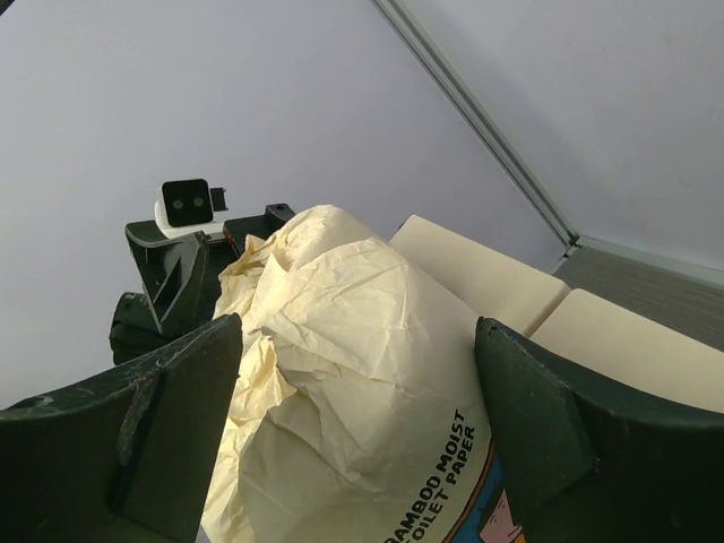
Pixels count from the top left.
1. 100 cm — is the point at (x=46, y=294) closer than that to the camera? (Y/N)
Y
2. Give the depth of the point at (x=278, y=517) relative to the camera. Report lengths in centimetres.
11.2 cm
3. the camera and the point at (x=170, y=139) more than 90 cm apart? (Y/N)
N
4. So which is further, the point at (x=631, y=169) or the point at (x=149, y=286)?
the point at (x=631, y=169)
